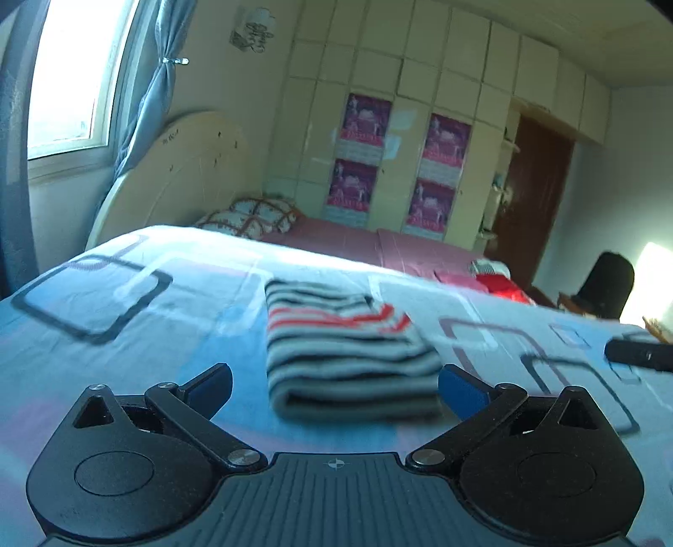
**Question:** To get to the cream headboard seen at (192,173) in this view, which way must the striped sweater seen at (344,357) slide, left or right?
**Answer:** left

**Question:** If the robot picked up the striped sweater seen at (344,357) and carried it over to the cream headboard seen at (192,173), would it move up or down in the image?
**Answer:** up

**Question:** Is the striped sweater seen at (344,357) too wide for the fingers, given they open to 5 in?
**Answer:** Yes.

**Question:** To reach where the cream headboard seen at (192,173) sits, must the striped sweater seen at (344,357) move closer to the camera or farther from the camera?
**Answer:** farther

